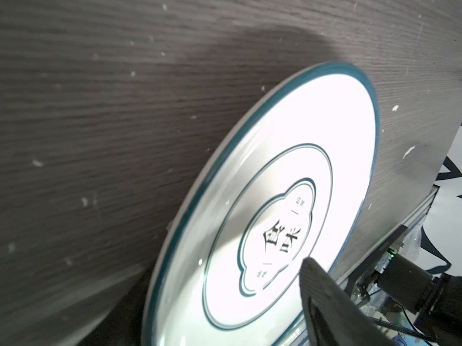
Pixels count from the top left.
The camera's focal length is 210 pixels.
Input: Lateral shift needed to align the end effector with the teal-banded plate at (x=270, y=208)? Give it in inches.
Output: right 0.9 in
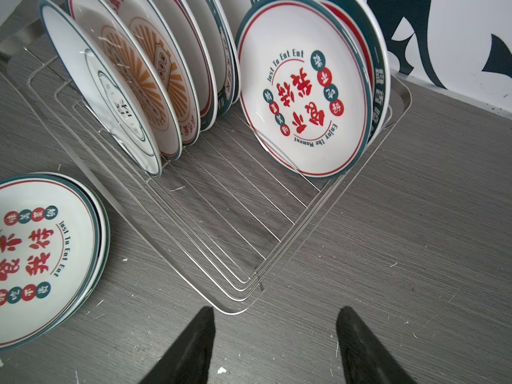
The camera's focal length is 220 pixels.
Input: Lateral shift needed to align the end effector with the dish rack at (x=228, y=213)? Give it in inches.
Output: left 2.9 in
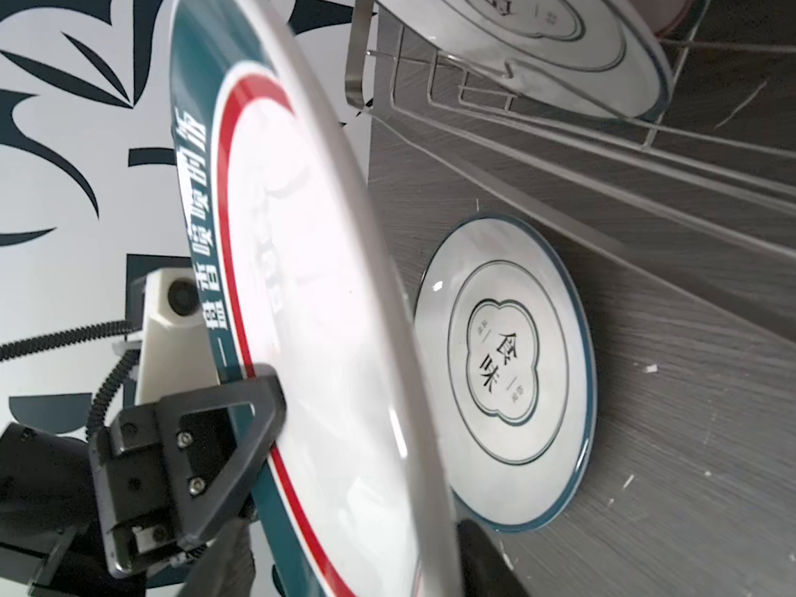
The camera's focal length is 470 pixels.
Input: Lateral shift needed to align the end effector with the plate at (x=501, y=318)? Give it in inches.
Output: right 4.0 in
